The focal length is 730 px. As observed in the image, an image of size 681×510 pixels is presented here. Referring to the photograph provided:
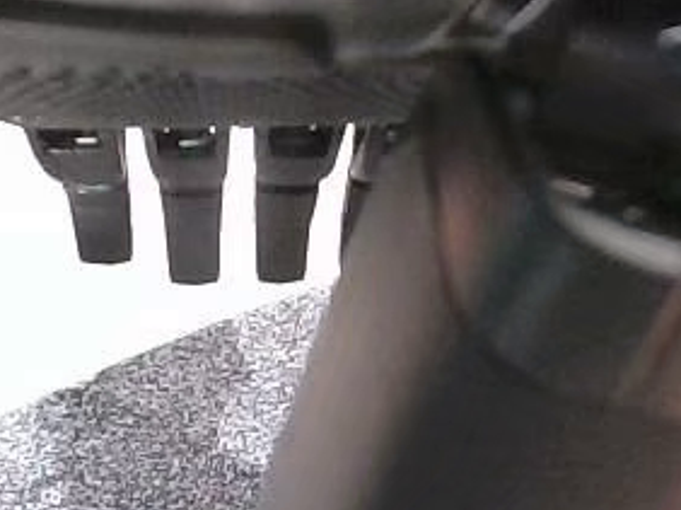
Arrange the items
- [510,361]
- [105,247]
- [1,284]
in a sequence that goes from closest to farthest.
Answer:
[510,361] → [105,247] → [1,284]

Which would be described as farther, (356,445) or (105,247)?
(105,247)

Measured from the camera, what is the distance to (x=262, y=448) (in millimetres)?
465

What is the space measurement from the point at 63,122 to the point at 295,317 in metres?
0.417

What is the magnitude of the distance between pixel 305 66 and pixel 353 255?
18 millimetres

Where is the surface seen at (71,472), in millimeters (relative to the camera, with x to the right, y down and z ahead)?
(-168, 135, 431)

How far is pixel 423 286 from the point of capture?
0.161 ft

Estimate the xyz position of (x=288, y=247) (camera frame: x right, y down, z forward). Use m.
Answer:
(-0.013, -0.002, 0.173)

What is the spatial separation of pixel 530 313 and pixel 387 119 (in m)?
0.041

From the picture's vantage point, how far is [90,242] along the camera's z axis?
183 mm

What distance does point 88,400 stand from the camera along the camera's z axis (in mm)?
448

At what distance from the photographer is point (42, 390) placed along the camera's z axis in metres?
0.442

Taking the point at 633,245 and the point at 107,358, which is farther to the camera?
the point at 107,358

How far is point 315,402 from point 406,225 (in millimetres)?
19

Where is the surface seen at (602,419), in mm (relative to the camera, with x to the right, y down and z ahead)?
(16, 10, 47)

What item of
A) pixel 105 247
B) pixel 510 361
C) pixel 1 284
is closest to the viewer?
pixel 510 361

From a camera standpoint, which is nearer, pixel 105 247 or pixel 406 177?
pixel 406 177

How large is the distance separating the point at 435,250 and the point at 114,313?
452 mm

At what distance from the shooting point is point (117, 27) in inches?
2.36

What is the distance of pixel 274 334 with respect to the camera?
0.495m

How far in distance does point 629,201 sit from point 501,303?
0.063 ft

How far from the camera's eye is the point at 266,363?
48.6 centimetres

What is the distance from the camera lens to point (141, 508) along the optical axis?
435 millimetres
